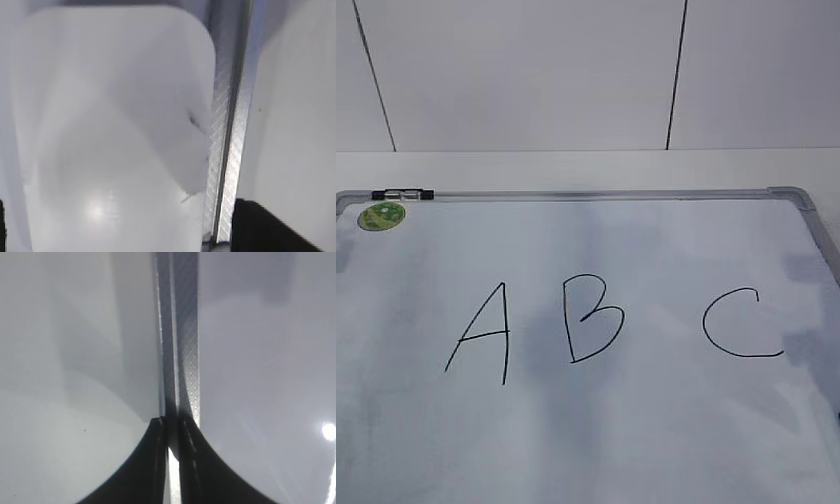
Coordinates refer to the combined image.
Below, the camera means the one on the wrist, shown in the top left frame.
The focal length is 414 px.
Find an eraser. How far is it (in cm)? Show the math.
Pixel: (114, 167)
Edges: (23, 167), (206, 167)
Size in the image = 206 - 23 = 183 px
Real size: about 5.9 cm
Depth = focal length * real size / size in the image = 414 * 5.9 / 183 = 13.3 cm
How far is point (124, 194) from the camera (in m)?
0.138
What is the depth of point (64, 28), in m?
0.119
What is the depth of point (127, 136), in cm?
13.0
